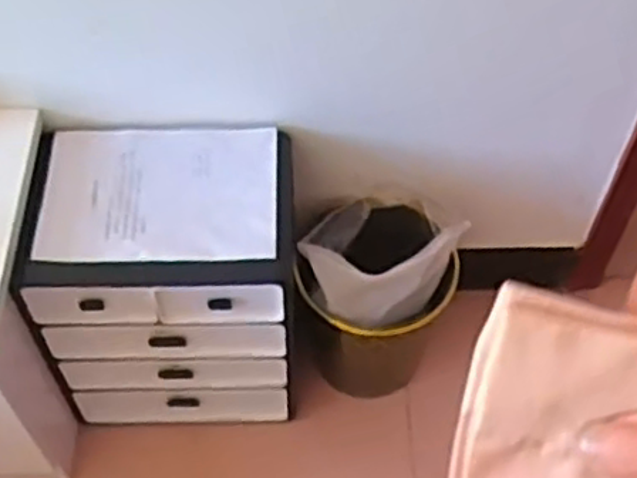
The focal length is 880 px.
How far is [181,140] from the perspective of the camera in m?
1.17

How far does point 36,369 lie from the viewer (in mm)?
1174

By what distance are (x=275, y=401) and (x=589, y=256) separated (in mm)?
569

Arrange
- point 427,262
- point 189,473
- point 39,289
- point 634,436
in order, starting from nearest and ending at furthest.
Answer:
point 634,436, point 39,289, point 427,262, point 189,473

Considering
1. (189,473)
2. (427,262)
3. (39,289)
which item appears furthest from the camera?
(189,473)

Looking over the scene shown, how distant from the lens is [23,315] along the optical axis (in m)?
1.10

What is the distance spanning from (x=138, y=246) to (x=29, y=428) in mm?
306

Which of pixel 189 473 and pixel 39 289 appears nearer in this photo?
pixel 39 289

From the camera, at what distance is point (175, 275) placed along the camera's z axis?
107.6 centimetres

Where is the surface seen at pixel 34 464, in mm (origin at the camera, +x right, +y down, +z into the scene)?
(-392, 311, 1227)

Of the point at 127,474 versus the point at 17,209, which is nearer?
the point at 17,209

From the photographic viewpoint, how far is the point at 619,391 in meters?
0.21

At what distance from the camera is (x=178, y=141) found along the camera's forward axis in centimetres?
116.4

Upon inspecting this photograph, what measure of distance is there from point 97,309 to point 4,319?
11.1cm

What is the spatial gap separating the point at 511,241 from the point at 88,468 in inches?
29.74

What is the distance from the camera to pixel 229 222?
1100 mm

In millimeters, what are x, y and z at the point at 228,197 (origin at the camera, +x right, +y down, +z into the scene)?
(-114, -53, 1118)

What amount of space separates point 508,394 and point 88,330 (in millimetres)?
1006

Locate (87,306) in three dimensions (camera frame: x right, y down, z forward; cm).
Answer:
(-28.7, 8.4, 110.1)

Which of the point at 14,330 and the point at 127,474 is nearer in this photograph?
the point at 14,330

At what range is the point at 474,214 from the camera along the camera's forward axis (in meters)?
1.43

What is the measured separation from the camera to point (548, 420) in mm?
220

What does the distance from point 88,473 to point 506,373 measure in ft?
4.11
